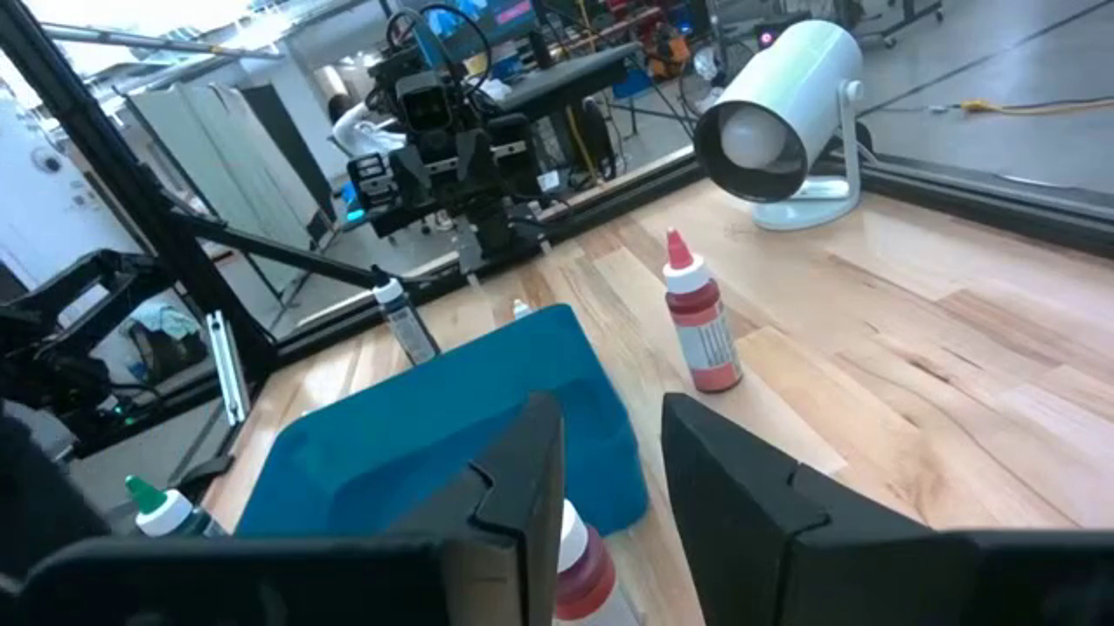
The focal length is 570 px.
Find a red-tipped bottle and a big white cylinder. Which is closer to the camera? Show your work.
Red-tipped bottle: at (693, 303), depth ≈ 36.0 cm
Big white cylinder: at (778, 101), depth ≈ 47.0 cm
Depths: 36.0 < 47.0
Closer to the camera: red-tipped bottle
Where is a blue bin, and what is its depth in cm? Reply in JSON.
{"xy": [361, 459], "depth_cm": 46.9}
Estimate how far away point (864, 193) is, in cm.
56.1
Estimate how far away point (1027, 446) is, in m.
0.276
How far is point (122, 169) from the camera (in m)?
0.639
